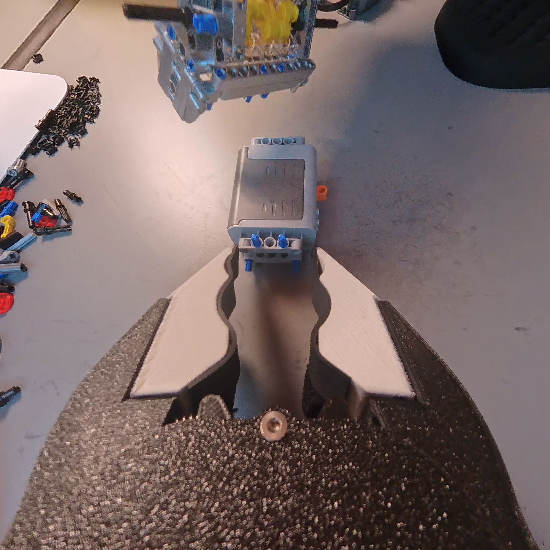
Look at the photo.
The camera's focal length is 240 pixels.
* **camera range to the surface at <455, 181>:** 18 centimetres
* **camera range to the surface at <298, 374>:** 14 centimetres
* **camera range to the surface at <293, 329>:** 15 centimetres
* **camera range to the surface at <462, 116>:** 19 centimetres
